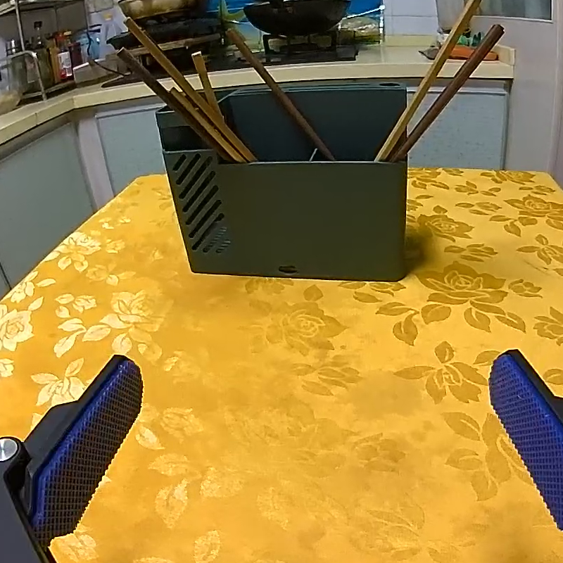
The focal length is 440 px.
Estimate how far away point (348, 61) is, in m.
1.022
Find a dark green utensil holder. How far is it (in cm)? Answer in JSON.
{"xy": [290, 213], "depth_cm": 36.4}
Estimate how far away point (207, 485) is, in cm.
21.6
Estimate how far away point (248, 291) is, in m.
0.385
